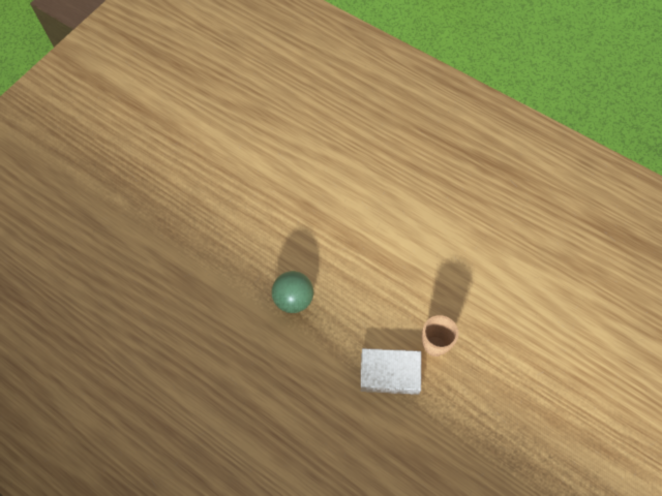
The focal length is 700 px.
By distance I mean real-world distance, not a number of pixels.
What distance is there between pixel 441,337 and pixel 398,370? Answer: about 92 mm
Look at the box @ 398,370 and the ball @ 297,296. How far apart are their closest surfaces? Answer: about 108 mm
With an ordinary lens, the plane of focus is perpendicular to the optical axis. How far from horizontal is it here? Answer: about 25 degrees
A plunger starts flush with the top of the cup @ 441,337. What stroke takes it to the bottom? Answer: about 64 mm
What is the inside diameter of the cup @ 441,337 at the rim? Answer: about 45 mm
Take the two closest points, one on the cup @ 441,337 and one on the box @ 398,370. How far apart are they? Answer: about 8 mm
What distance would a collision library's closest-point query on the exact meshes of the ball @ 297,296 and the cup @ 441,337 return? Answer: about 179 mm
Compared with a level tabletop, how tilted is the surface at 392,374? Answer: about 0 degrees
